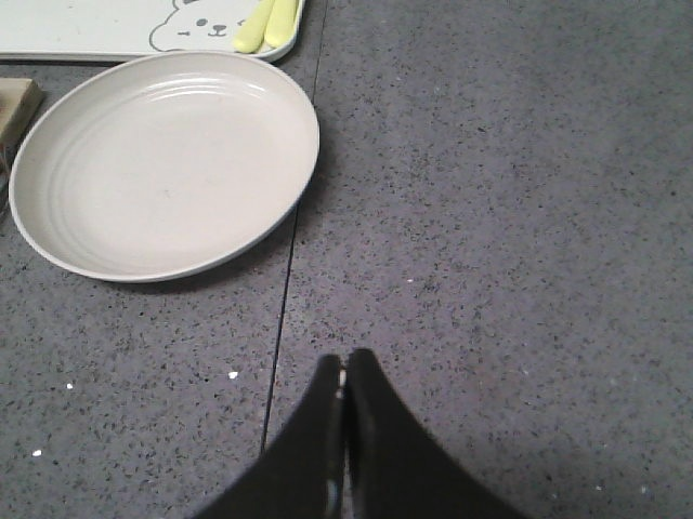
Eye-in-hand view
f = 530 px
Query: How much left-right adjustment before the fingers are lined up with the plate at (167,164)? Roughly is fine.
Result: left by 12 centimeters
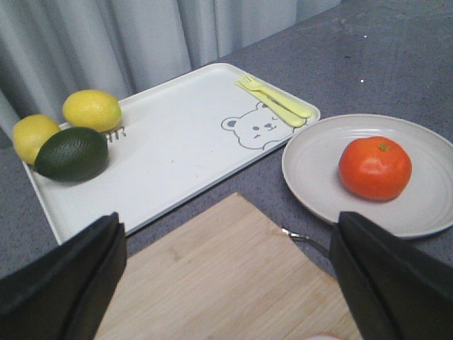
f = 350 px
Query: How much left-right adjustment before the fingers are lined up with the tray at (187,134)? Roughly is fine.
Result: left by 5 centimeters
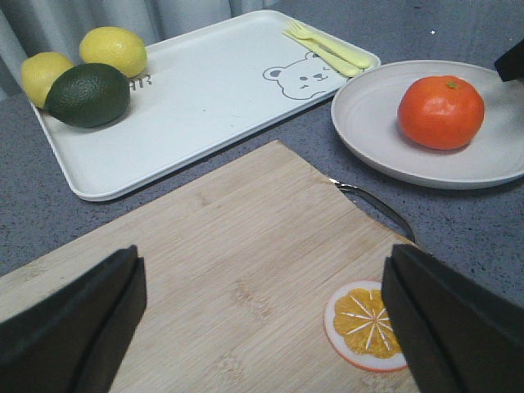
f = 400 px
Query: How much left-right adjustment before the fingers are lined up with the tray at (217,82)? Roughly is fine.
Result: left by 5 centimeters
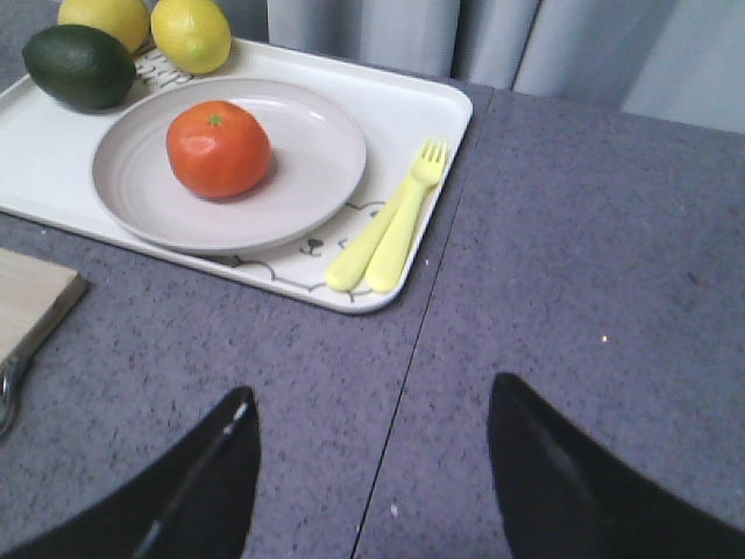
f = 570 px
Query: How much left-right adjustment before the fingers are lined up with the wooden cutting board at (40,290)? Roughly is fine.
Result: left by 20 centimeters
